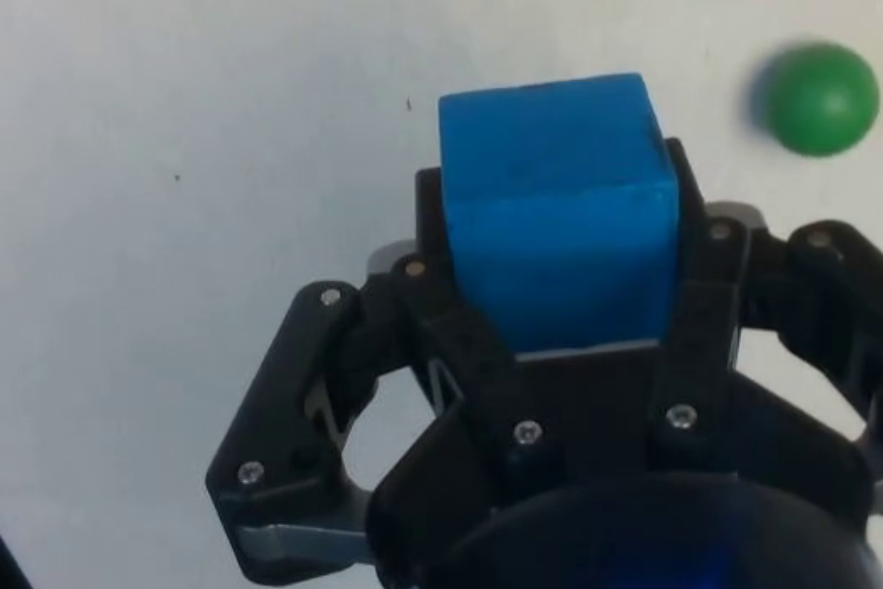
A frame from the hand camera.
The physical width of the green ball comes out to 5 cm.
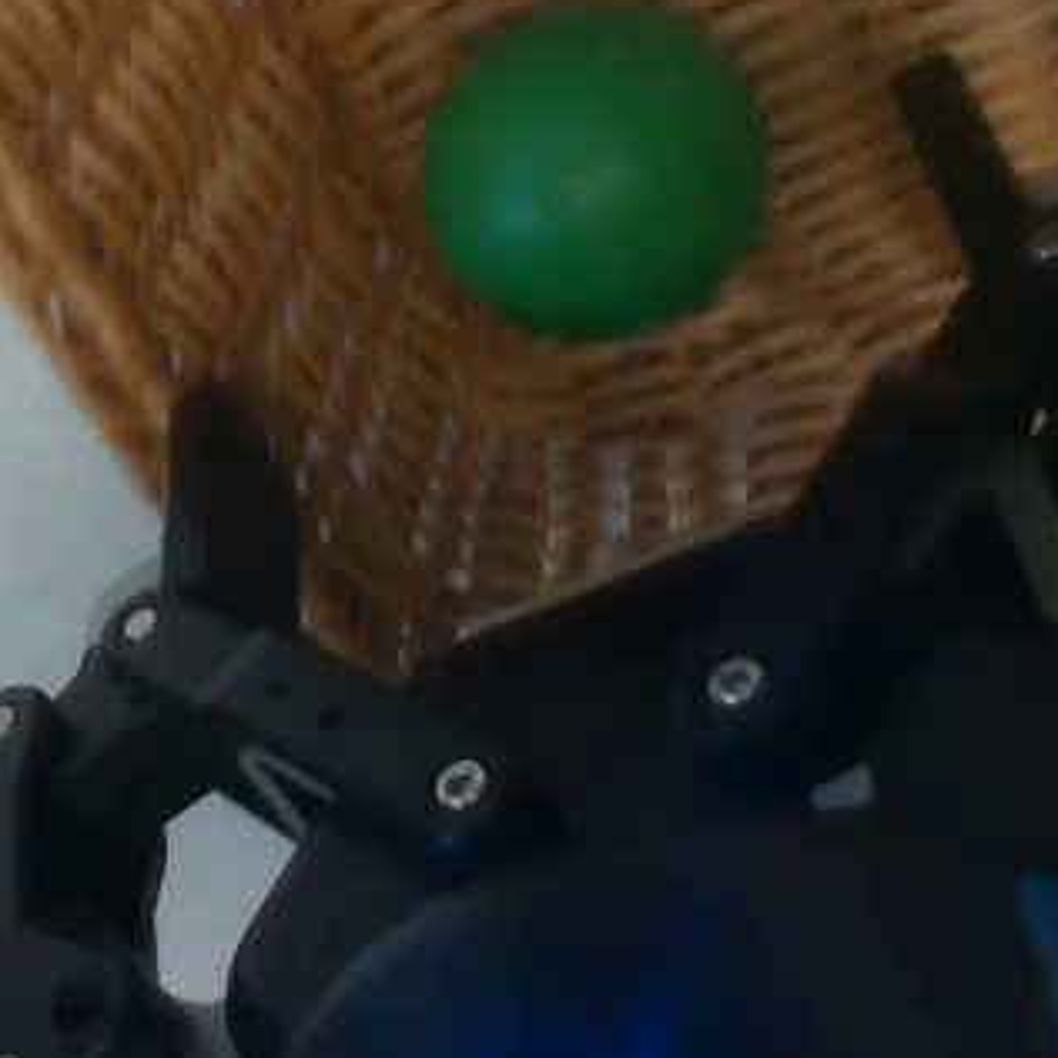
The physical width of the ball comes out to 4 cm.
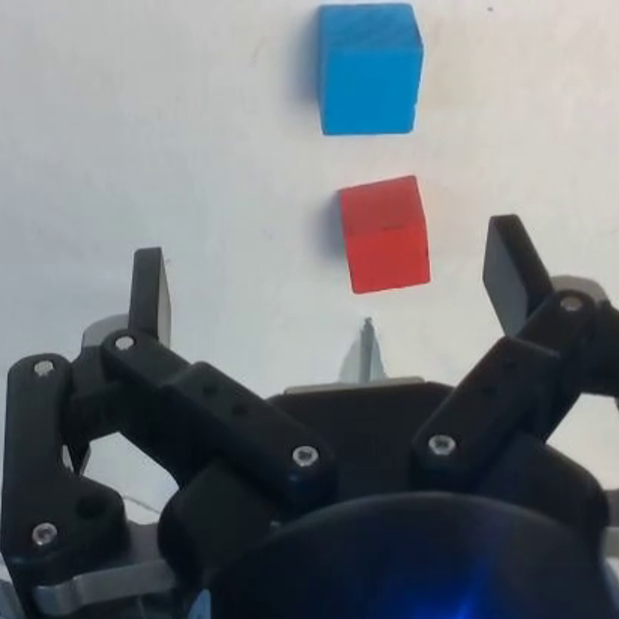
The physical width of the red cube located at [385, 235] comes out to 5 cm.
